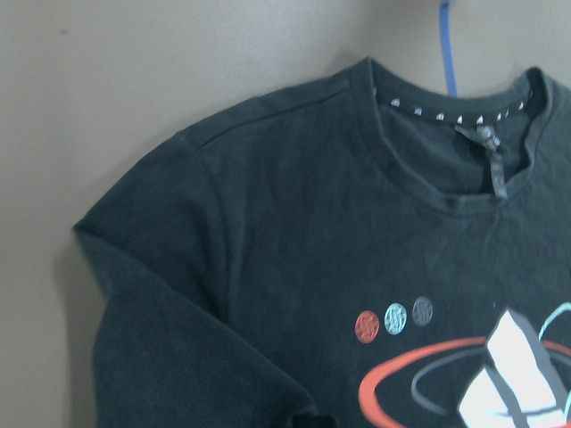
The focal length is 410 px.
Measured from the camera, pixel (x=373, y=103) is 28.4 centimetres away.
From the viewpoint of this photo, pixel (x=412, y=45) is 32.3 centimetres away.
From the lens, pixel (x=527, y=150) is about 34.8 centimetres away.
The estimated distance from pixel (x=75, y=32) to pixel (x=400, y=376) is 28.7 centimetres.
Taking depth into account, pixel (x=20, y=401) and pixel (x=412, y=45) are 34.1 centimetres apart.
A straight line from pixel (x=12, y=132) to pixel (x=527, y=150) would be 37.0 centimetres long.
